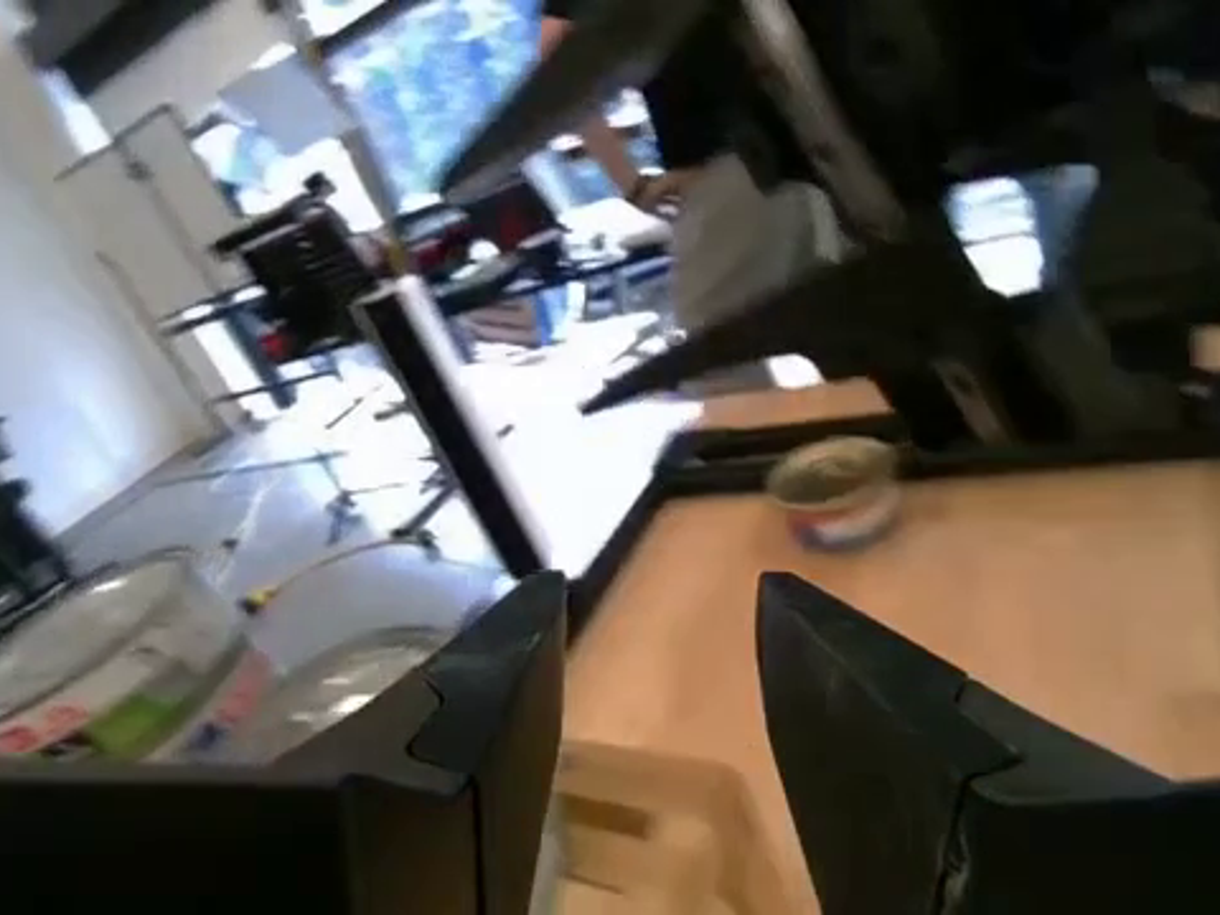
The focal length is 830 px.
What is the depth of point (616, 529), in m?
0.676
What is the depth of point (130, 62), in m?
3.934
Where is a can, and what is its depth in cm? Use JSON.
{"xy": [832, 481], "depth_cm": 58.2}
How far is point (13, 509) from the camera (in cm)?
326.9
